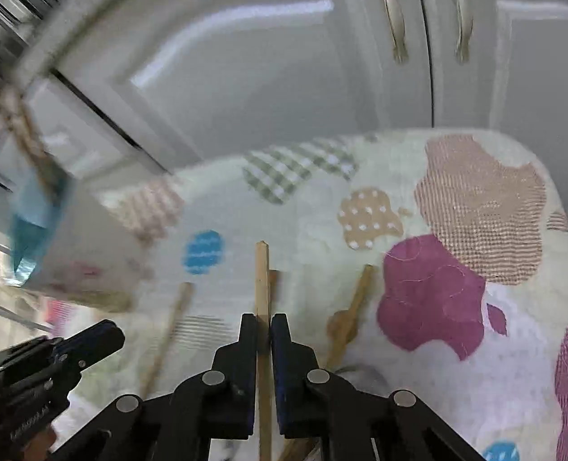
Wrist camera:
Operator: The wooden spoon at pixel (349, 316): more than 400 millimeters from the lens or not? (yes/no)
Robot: No.
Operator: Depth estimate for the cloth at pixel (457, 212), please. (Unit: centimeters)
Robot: About 17 centimeters.
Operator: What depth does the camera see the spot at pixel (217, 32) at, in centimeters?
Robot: About 23 centimeters.
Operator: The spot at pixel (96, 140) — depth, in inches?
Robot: About 14 inches.
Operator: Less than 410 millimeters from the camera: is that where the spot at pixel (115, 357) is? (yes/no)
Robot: Yes.
